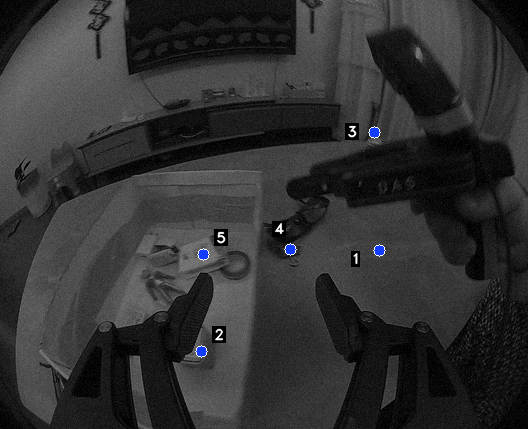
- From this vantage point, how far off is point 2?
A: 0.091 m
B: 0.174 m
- B
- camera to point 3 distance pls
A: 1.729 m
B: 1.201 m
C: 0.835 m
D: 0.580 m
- A
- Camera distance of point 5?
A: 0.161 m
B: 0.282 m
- B
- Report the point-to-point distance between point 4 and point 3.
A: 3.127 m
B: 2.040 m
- B
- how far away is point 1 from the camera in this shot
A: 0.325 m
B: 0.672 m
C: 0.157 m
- A
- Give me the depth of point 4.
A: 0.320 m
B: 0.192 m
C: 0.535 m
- A
